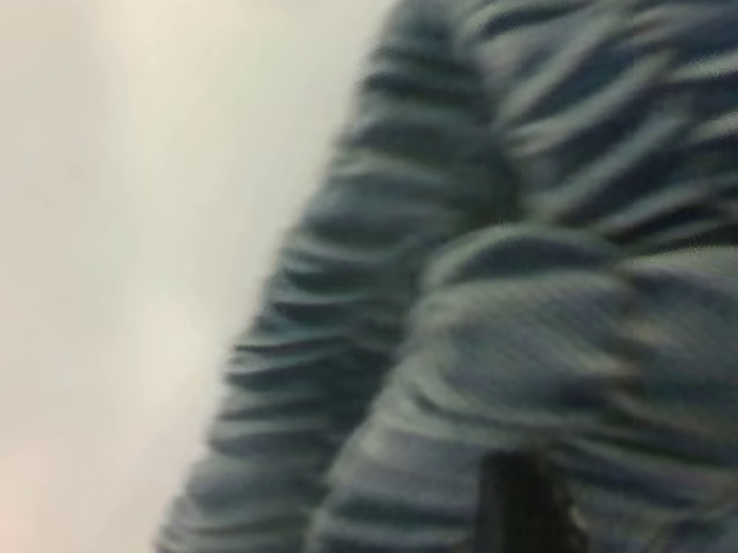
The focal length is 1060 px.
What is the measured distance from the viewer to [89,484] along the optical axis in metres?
0.22

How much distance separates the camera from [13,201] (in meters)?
0.20

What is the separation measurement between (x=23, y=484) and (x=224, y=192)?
0.08 metres

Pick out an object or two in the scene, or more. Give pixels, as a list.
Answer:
- ruffled waistband (473,337)

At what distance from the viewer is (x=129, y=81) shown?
0.19m

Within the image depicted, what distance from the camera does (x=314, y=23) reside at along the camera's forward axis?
0.18 meters

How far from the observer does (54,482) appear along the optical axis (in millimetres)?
218

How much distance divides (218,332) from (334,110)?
4.9 centimetres

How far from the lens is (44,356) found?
21.1 cm

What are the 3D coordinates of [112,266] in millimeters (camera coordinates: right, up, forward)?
(-50, 2, 204)

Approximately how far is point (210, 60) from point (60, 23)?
0.03 metres

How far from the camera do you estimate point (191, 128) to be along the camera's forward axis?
0.19m

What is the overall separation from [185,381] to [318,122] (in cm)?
5.9

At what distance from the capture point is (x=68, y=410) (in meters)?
0.21

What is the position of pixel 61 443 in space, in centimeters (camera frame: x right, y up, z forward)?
(-6.3, -3.4, 21.6)
